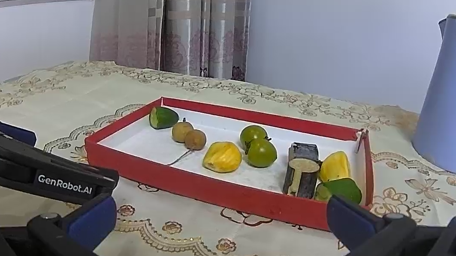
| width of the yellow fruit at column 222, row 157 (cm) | 4.3 |
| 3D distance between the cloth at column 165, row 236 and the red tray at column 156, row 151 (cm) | 15.6 |
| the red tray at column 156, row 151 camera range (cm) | 40.5 |
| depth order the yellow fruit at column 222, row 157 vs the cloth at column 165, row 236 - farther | yellow fruit |
